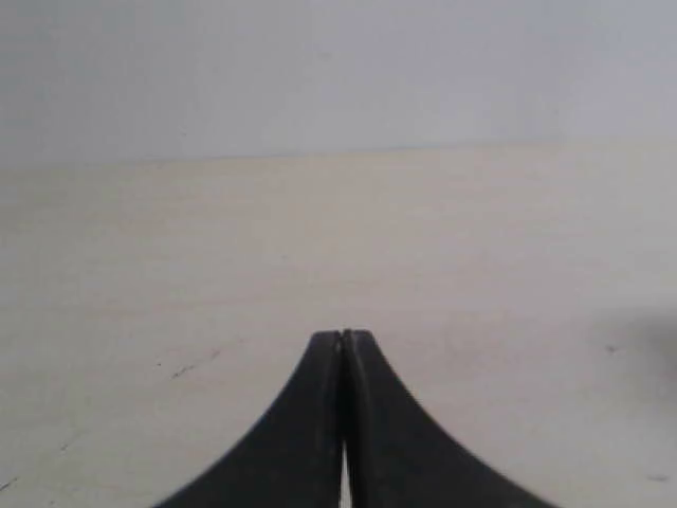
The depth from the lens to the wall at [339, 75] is 644 millimeters.
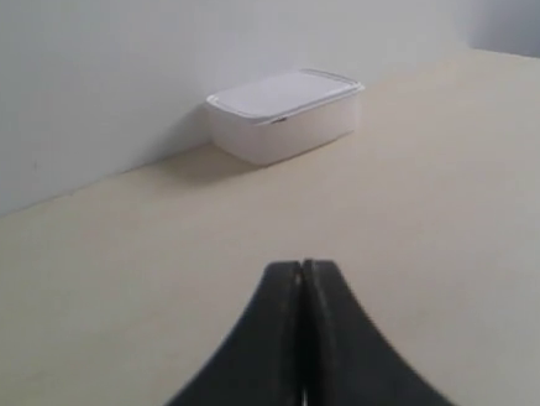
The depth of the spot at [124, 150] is 746 millimeters.
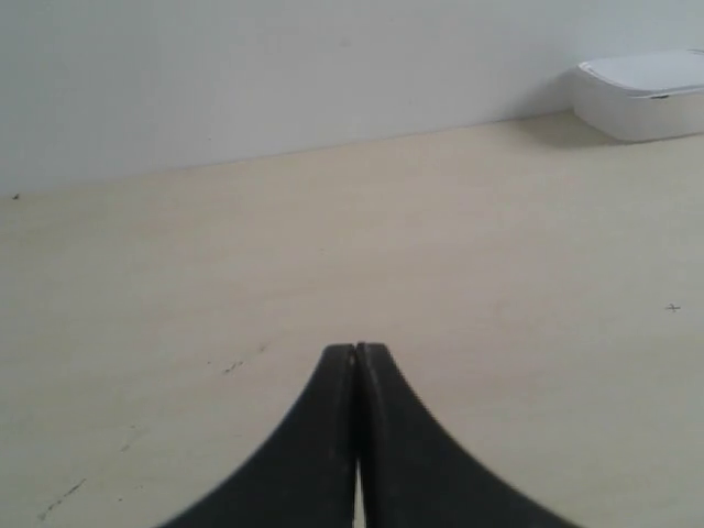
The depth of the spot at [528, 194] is 550 millimeters.
